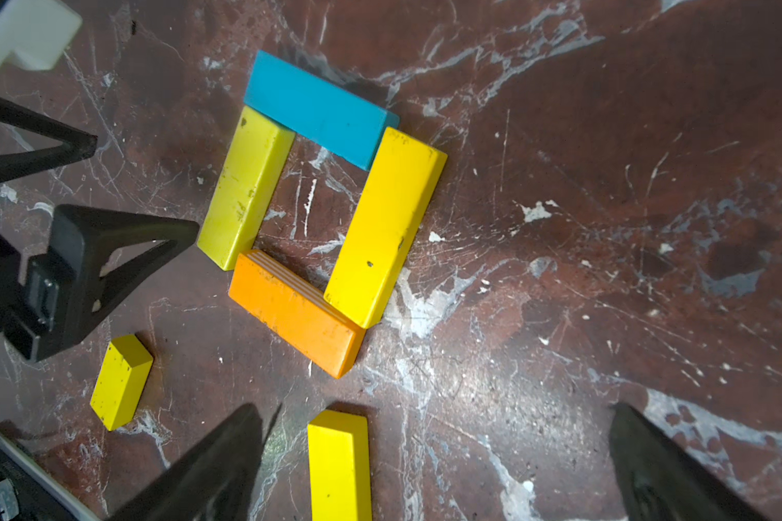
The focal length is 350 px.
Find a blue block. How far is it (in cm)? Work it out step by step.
Pixel: (342, 122)
Edges: (304, 136), (330, 84)
Span in the image = sqrt((330 - 304)**2 + (136 - 84)**2) = 58 px
True span ~ 2.9 cm
Distance = focal length * true span / span in the image = 350 * 2.9 / 58 = 17.5 cm
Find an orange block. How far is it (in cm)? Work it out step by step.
Pixel: (270, 291)
Edges: (236, 265), (356, 357)
Span in the image = sqrt((356 - 236)**2 + (357 - 265)**2) = 151 px
True span ~ 8.9 cm
Distance = focal length * true span / span in the image = 350 * 8.9 / 151 = 20.6 cm
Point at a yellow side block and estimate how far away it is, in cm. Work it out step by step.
Pixel: (263, 141)
Edges: (215, 262), (270, 120)
Span in the image = sqrt((270 - 215)**2 + (262 - 120)**2) = 152 px
True span ~ 8.8 cm
Distance = focal length * true span / span in the image = 350 * 8.8 / 152 = 20.3 cm
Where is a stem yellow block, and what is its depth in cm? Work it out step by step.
Pixel: (335, 431)
Edges: (310, 471), (369, 467)
Span in the image = sqrt((369 - 310)**2 + (471 - 467)**2) = 59 px
True span ~ 3.3 cm
Distance = focal length * true span / span in the image = 350 * 3.3 / 59 = 19.6 cm
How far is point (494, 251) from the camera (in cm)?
16.6
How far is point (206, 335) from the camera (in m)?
0.240
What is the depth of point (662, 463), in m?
0.073
